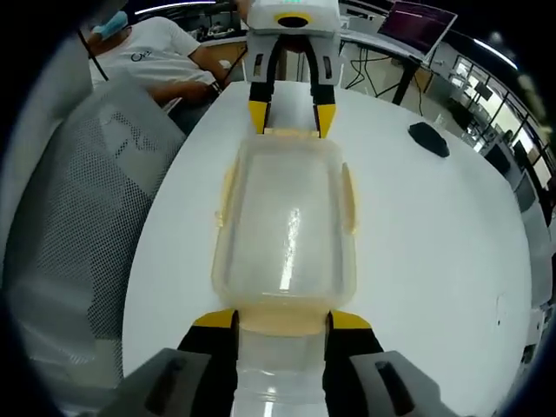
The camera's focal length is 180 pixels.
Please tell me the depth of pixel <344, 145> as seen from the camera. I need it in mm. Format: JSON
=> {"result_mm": 228}
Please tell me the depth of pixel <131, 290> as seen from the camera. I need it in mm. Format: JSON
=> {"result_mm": 141}
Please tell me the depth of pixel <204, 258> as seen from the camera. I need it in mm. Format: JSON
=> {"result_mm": 161}
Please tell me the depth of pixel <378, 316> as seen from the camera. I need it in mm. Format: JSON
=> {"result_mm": 137}
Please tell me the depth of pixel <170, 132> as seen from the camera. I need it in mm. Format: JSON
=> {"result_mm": 220}
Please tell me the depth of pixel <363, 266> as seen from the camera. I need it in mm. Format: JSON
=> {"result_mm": 159}
